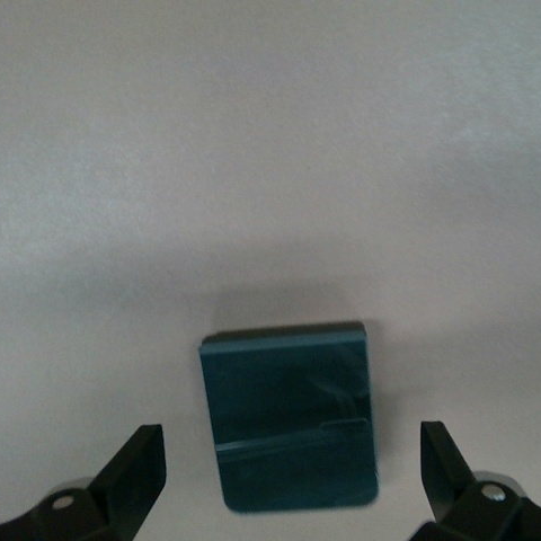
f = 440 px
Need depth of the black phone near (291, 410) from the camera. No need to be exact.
About 18 cm
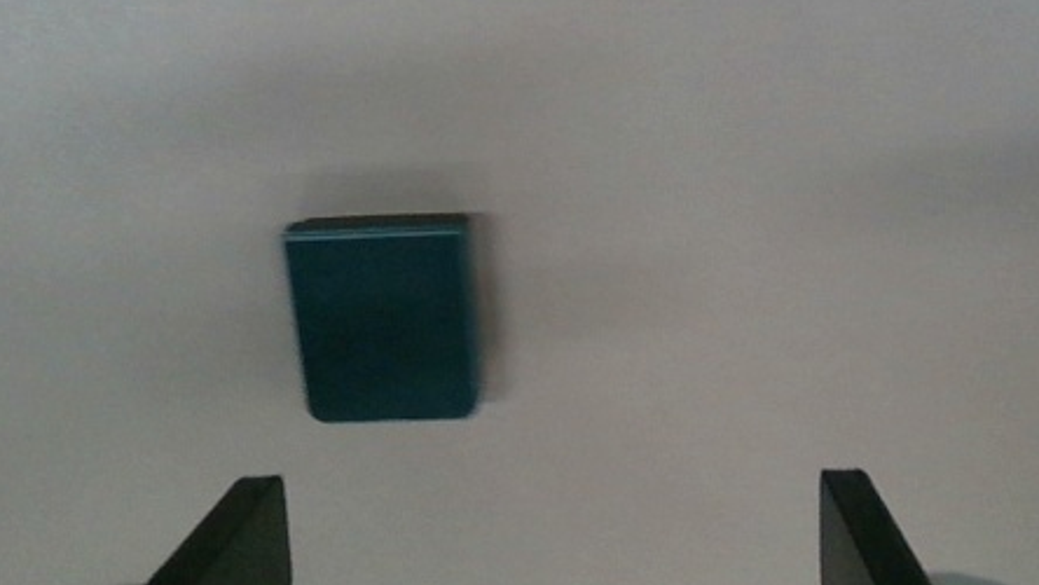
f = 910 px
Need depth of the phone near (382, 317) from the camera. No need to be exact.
About 35 cm
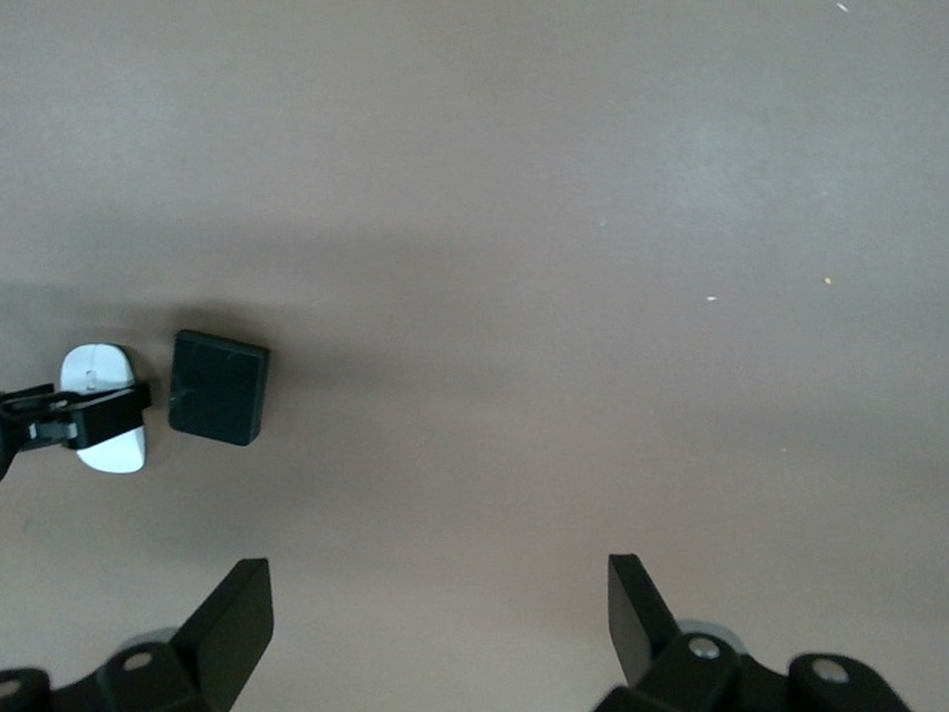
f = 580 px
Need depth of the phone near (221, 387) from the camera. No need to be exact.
About 45 cm
